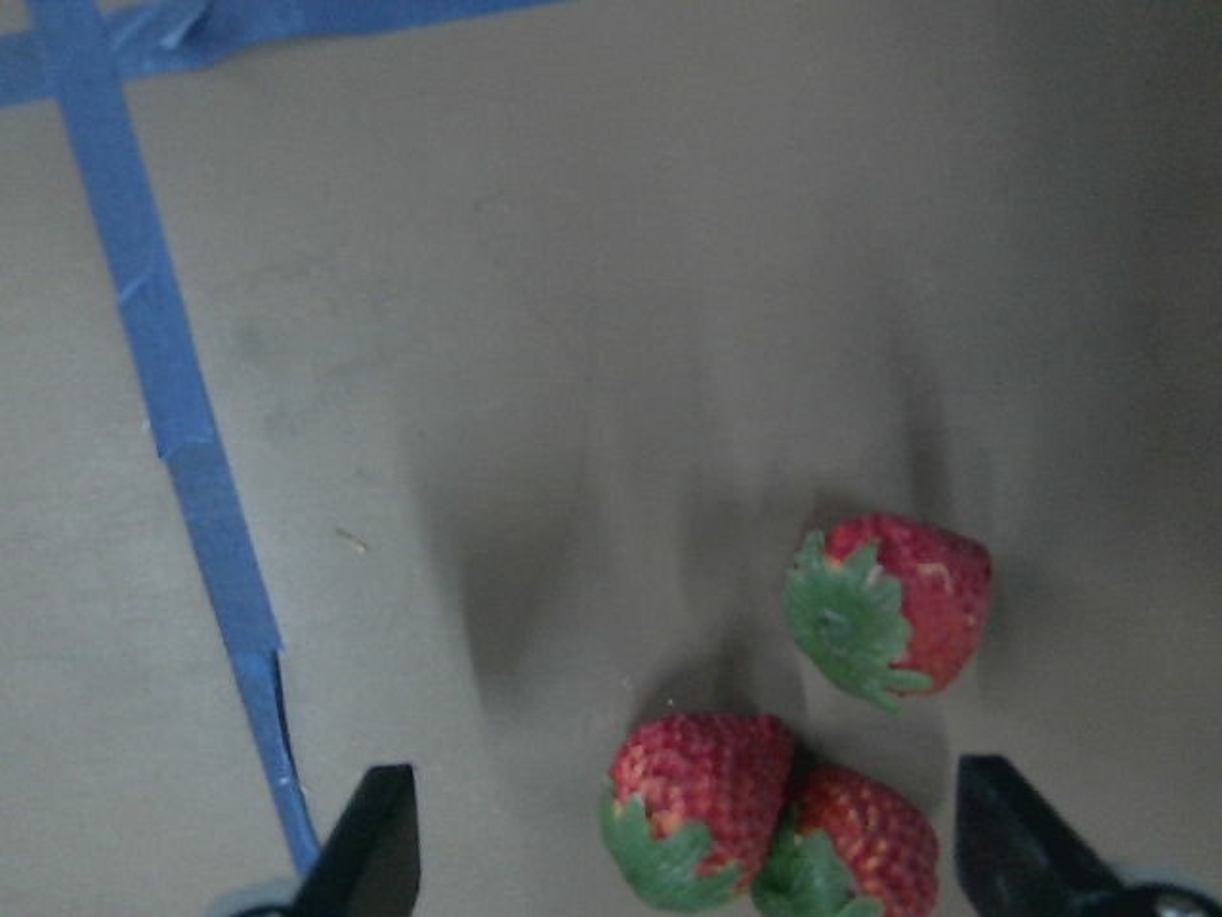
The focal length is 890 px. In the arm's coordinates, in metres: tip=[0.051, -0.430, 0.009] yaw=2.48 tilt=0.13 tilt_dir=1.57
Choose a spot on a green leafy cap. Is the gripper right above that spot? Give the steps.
Green leafy cap: pixel (842, 602)
Where the gripper would land: (681, 780)
Gap right in the picture ≈ 0.025 m
Gap up in the picture ≈ 0.037 m
Picture right, in the arm's axes = (cos(yaw), sin(yaw)) = (cos(2.48), sin(2.48)) = (-0.789, 0.614)
Picture up, in the arm's axes = (-sin(yaw), cos(yaw)) = (-0.614, -0.789)
Move = gap right × picture right + gap up × picture up = 0.025 × (-0.789, 0.614) + 0.037 × (-0.614, -0.789) = (-0.042, -0.014) m
Target = tip + move = (0.051, -0.430) + (-0.042, -0.014) = (0.009, -0.444) m
Length of the move = √((-0.042)² + (-0.014)²) = 0.044 m
Lined up (within 0.02 m)? 0.044 ≥ 0.02, so no
